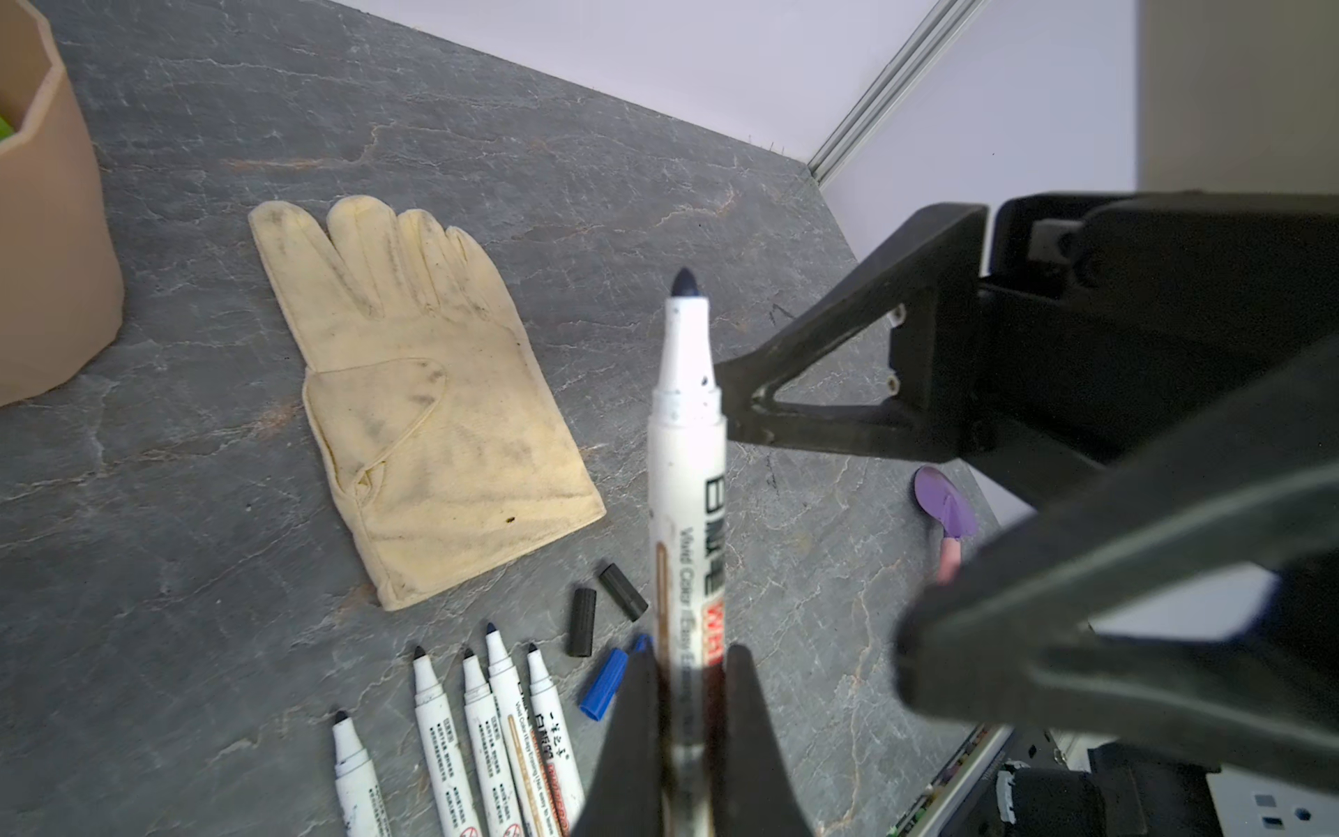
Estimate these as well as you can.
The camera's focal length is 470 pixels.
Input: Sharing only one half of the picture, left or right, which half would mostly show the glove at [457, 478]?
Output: left
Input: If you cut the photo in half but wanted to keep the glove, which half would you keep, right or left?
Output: left
